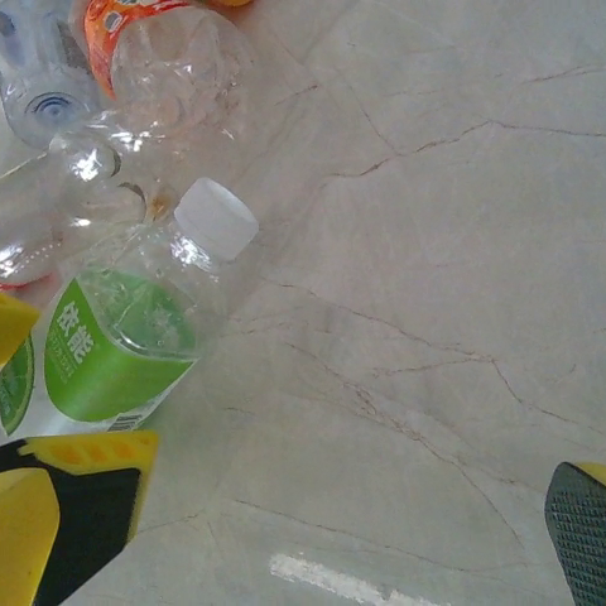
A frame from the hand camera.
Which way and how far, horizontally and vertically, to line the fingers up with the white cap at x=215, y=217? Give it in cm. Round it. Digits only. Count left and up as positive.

[4, 1]

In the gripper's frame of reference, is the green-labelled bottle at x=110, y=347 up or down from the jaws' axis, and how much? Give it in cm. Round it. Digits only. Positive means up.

-3

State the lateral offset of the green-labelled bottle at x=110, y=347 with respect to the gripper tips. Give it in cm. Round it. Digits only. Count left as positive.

7

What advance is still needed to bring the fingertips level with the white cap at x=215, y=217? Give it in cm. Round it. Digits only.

14

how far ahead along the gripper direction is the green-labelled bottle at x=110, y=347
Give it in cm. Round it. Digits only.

10

